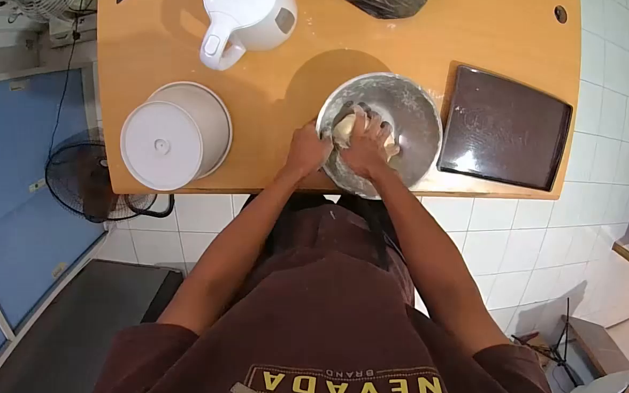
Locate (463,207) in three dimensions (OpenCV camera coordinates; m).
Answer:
(0.740, 0.051, 1.518)

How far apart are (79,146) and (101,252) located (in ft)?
2.125

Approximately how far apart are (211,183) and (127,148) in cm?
20.0

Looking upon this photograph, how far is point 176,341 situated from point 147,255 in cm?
160.6

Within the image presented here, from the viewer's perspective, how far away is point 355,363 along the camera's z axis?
25.6 cm

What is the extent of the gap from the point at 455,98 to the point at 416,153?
0.501 feet

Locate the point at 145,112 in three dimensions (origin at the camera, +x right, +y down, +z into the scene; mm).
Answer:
(-301, -152, 521)

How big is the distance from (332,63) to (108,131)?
51.4 centimetres

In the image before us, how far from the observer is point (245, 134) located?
2.162ft

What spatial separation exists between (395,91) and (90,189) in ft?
3.982

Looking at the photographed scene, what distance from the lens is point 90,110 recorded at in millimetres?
1229

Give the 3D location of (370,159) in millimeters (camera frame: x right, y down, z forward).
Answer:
(99, -64, 569)

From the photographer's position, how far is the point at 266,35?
1.745 ft

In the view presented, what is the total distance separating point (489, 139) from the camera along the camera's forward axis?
26.94 inches

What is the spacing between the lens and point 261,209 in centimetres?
47.4

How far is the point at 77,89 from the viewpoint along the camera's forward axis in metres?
1.185

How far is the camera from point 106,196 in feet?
3.892

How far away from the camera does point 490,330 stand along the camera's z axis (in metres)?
0.298
